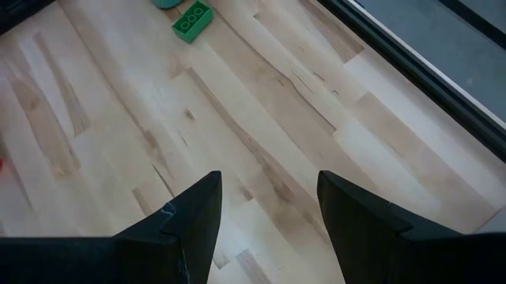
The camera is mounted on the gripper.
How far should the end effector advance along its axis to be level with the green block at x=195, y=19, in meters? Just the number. 0.352
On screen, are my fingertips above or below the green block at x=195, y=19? below
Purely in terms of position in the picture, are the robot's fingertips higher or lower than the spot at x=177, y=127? lower
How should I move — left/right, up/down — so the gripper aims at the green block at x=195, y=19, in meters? 0.100 to the left and 0.093 up
